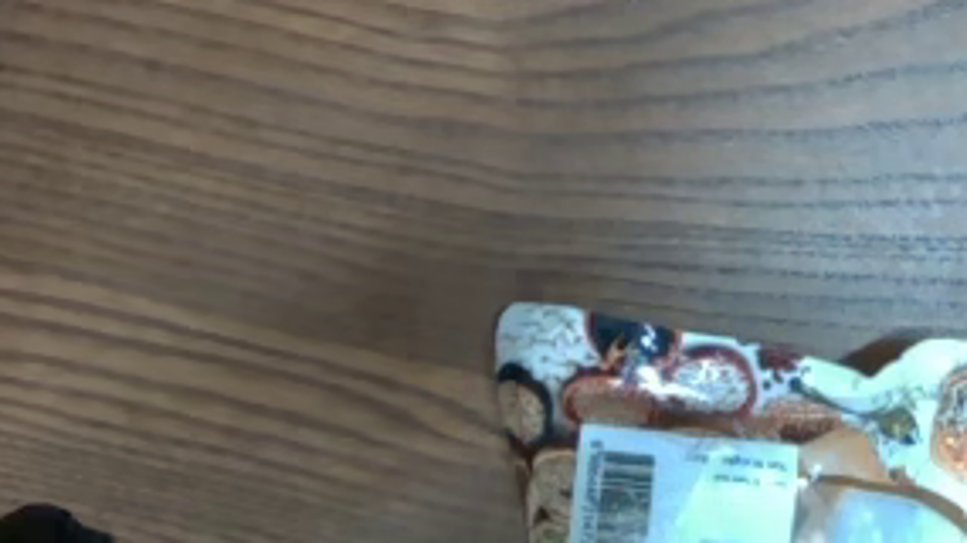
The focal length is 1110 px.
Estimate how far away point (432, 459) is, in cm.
27.6
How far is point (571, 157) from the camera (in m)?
0.279
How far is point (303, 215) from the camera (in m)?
0.281
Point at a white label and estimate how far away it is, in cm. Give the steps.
Pixel: (680, 500)
Endpoints: (575, 517), (788, 537)
Size in pixels = √((788 − 575)² + (537 − 517)²) = 214 px
Physical size ≈ 4.6 cm
Depth = focal length × physical size ÷ size in pixels = 1110 × 4.6 ÷ 214 = 23.9 cm
